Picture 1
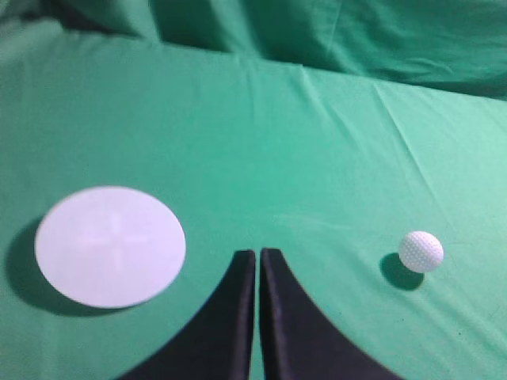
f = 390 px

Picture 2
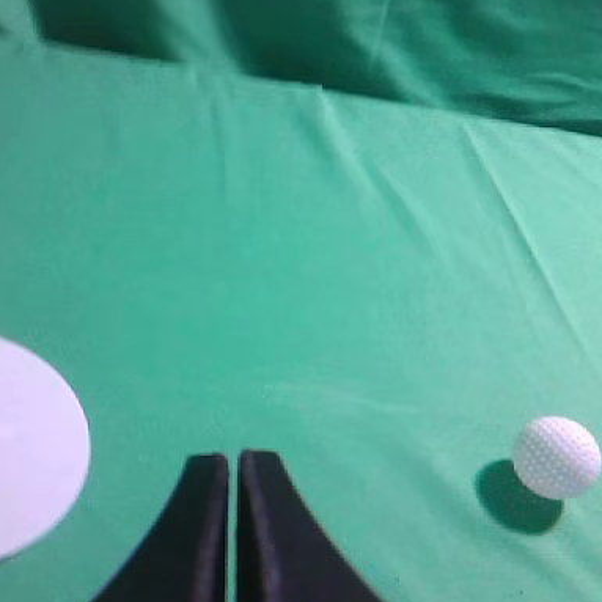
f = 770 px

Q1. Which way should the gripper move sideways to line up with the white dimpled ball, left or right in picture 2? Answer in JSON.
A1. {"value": "right"}

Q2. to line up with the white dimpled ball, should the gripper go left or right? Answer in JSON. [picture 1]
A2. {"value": "right"}

